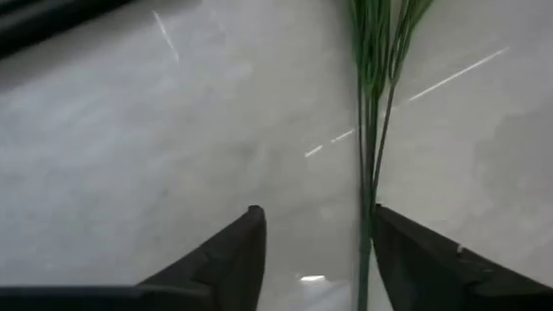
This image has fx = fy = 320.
Next, the distance between the spot at pixel column 12, row 253 and the spot at pixel column 163, row 218.
Options: 0.074 m | 0.038 m
0.074 m

Is the distance from the camera to the spot at pixel column 399, row 240 smaller than the distance from the camera to the spot at pixel column 80, row 84?
Options: No | Yes
Yes

What's the straight distance from the spot at pixel column 464, row 238 over to the spot at pixel column 399, row 240?
Options: 0.061 m | 0.123 m
0.123 m

How far is the spot at pixel column 163, row 218 from me, looking through this camera?
Options: 0.112 m | 0.049 m | 0.074 m | 0.169 m
0.169 m

What's the z-distance of the spot at pixel column 106, row 193 from the camera?
Options: 0.086 m | 0.169 m
0.169 m

Let me check the distance from the spot at pixel column 106, row 193 to the spot at pixel column 80, row 84.
Options: 0.060 m | 0.032 m | 0.009 m | 0.017 m
0.060 m

distance from camera to the spot at pixel column 75, row 1?
Options: 0.286 m | 0.107 m | 0.467 m | 0.175 m
0.175 m

Looking at this photo, what's the depth of the spot at pixel column 464, row 238?
Options: 0.176 m | 0.254 m
0.176 m

